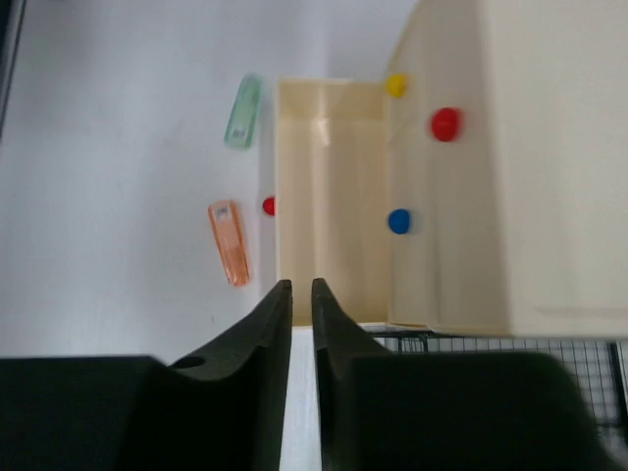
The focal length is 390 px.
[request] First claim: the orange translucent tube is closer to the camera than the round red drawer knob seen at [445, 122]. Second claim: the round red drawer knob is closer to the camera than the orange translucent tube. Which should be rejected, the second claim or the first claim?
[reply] the first claim
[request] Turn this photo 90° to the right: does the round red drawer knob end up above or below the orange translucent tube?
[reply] below
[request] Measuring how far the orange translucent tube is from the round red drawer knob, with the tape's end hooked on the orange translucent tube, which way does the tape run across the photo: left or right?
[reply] right
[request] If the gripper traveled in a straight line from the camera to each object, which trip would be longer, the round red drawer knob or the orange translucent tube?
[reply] the orange translucent tube
